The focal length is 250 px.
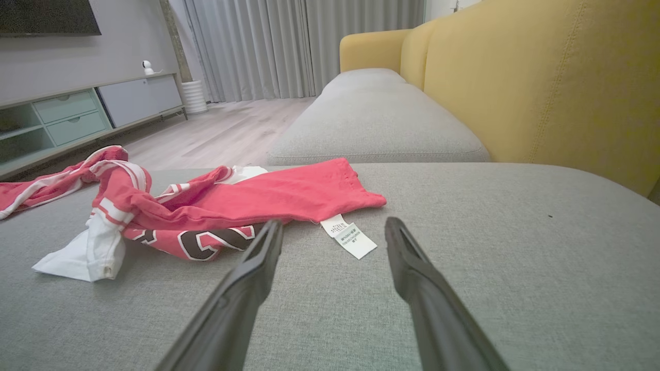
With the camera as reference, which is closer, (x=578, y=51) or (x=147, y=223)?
(x=147, y=223)

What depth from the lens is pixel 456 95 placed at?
883 mm

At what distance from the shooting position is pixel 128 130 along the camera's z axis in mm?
2524

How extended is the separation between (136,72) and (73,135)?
47.57 inches

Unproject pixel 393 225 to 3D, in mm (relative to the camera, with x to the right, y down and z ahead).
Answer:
(25, 8, 100)

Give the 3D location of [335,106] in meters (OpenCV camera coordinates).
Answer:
(0.020, -0.354, 0.900)

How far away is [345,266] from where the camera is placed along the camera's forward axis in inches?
8.59

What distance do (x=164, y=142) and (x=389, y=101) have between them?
79.48 inches

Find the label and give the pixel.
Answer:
[348,236]

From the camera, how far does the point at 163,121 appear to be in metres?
2.898

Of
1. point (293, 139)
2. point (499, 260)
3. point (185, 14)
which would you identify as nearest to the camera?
point (499, 260)

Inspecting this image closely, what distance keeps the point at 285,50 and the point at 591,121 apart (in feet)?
11.979

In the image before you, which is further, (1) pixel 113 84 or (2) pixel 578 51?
(1) pixel 113 84

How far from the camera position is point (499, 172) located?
0.374 meters

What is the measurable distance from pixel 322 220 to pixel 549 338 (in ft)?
0.656

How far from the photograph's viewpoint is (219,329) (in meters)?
0.062

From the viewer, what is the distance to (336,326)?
0.176 metres

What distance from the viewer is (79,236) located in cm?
28.6

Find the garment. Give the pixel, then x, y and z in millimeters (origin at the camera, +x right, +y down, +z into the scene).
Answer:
(232, 206), at (-98, 0, 255)
